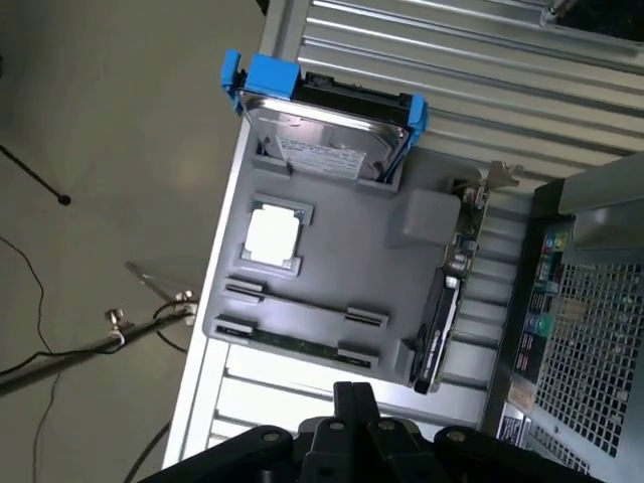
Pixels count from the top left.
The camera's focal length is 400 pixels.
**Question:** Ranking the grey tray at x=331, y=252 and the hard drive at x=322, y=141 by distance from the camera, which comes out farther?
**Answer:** The grey tray.

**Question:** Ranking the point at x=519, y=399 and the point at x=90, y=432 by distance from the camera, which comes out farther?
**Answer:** The point at x=90, y=432.

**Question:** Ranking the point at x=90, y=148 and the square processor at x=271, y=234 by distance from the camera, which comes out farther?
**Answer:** The point at x=90, y=148.

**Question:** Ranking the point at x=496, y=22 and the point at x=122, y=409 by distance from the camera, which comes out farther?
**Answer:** The point at x=122, y=409.

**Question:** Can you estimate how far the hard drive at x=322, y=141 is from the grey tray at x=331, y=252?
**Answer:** Roughly 12.7 centimeters.

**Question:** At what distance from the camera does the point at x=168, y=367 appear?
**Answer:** Roughly 121.8 centimeters.

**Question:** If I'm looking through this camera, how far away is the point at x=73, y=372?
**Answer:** Roughly 123.1 centimeters.

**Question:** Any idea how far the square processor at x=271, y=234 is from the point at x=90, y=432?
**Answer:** Roughly 125.1 centimeters.

